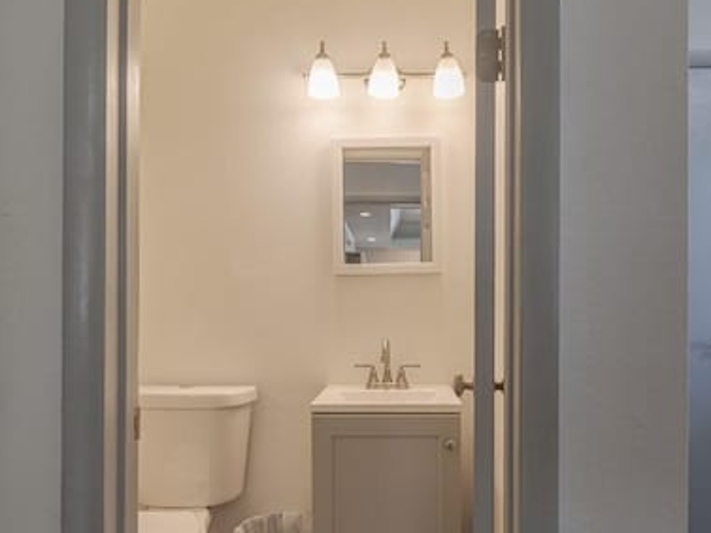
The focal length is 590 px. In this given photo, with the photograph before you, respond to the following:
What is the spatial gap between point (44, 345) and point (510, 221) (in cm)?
80

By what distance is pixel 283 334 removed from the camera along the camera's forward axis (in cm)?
216

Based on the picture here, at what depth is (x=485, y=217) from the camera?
3.45 feet

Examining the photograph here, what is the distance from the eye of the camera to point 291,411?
2128mm

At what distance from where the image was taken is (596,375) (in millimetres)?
912

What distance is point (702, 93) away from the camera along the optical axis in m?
2.18

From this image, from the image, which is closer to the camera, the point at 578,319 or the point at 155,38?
the point at 578,319

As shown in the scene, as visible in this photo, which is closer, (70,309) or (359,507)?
(70,309)

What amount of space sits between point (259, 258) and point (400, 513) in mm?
1029

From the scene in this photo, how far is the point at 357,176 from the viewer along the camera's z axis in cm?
218

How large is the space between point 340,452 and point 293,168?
3.44 feet

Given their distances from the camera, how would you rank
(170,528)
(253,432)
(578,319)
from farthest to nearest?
(253,432) > (170,528) > (578,319)

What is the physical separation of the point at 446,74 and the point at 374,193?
47 cm

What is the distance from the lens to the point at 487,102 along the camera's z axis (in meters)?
1.11

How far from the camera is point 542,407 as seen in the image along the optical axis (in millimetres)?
906

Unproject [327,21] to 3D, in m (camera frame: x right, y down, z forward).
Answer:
(-0.10, -0.88, 2.24)

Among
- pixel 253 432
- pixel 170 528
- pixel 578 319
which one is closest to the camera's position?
pixel 578 319

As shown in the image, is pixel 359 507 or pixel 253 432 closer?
pixel 359 507

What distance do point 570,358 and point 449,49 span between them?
5.09ft

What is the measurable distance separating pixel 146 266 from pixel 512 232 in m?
1.58

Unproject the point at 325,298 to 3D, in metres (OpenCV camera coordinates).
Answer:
(-0.11, 0.12, 2.16)

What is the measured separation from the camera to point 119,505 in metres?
0.97

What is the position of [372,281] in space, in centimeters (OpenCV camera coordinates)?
(7, 6, 215)
